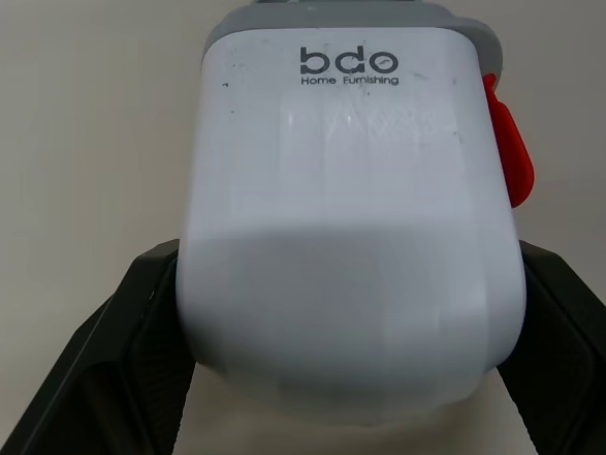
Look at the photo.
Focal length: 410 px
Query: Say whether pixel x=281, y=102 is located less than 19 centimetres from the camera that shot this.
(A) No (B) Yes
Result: B
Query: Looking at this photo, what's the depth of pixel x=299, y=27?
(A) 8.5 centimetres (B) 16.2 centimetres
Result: A
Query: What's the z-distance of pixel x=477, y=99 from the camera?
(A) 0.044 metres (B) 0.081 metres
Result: B
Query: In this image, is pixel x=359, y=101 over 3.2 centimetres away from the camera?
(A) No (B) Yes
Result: B
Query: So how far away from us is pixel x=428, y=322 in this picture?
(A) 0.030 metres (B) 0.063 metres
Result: B
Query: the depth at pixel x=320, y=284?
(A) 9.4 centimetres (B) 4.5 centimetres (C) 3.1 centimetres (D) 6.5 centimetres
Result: D
